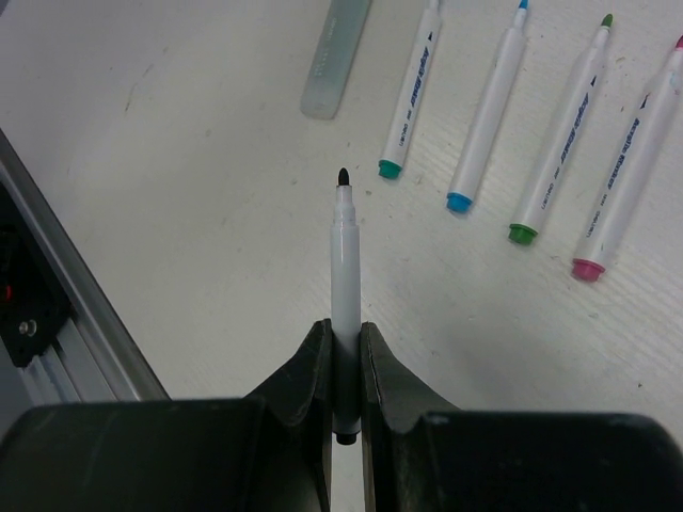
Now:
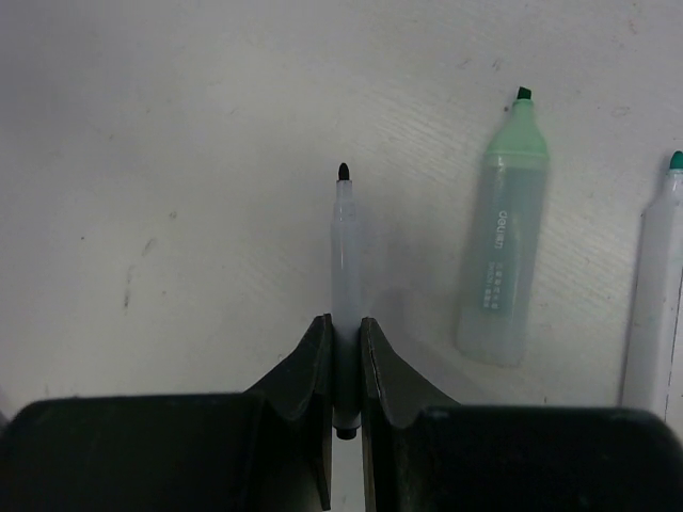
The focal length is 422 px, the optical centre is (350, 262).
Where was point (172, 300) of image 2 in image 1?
[154, 102]
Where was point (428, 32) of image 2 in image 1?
out of view
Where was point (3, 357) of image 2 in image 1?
[48, 150]
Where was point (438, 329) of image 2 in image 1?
[297, 104]
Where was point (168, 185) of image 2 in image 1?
[167, 30]
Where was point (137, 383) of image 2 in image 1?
[122, 157]
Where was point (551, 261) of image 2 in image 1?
[366, 57]
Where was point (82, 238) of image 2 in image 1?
[111, 68]
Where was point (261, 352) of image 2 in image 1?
[197, 129]
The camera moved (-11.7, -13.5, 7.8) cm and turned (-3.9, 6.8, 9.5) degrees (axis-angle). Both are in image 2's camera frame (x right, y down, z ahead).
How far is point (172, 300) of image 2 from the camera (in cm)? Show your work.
Same point in image 1: (154, 102)
Lens distortion: small
Without the rotation = (154, 102) rotated by (3.9, -6.8, -9.5) degrees = (53, 98)
Parallax in y = 98 - 300 = -202 px
Pixels from centre = 98 - 262 = -164 px
Depth = (focal length * move down - pixels from centre * move ahead) / parallax = (422 * (-13.5) - (-164) * 7.8) / (-202) = (-5697 - (-1279.2)) / (-202) = -4417.8 / (-202) = 21.9 cm
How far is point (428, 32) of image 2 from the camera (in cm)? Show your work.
Same point in image 1: out of view, so can't triangulate
Depth by eye ≈ 17.3 cm
